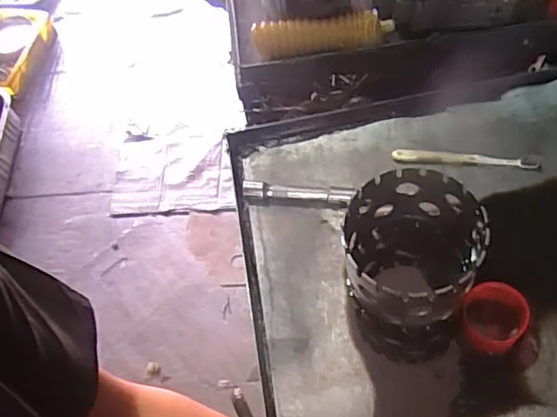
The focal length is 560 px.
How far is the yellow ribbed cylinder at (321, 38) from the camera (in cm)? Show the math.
Endpoints: (252, 43), (393, 28)
Physical span ~ 18.6 cm
Span in the image = sqrt((393 - 252)**2 + (43 - 28)**2) = 142 px
Depth = focal length * physical span / span in the image = 560 * 18.6 / 142 = 73.4 cm
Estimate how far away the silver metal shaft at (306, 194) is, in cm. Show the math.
Endpoints: (242, 191), (352, 199)
Physical span ~ 13.7 cm
Span in the image = sqrt((352 - 242)**2 + (199 - 191)**2) = 110 px
Depth = focal length * physical span / span in the image = 560 * 13.7 / 110 = 69.7 cm
